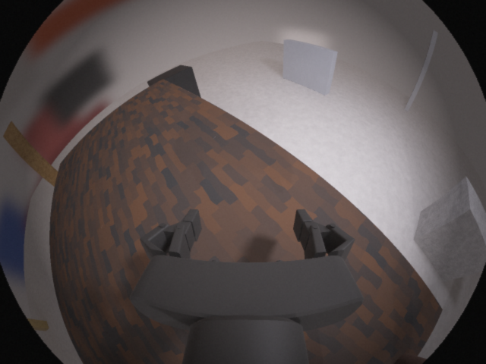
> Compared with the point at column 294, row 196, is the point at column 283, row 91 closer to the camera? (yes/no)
no
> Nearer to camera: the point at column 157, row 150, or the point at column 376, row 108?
the point at column 157, row 150
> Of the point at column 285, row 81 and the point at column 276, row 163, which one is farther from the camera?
the point at column 285, row 81
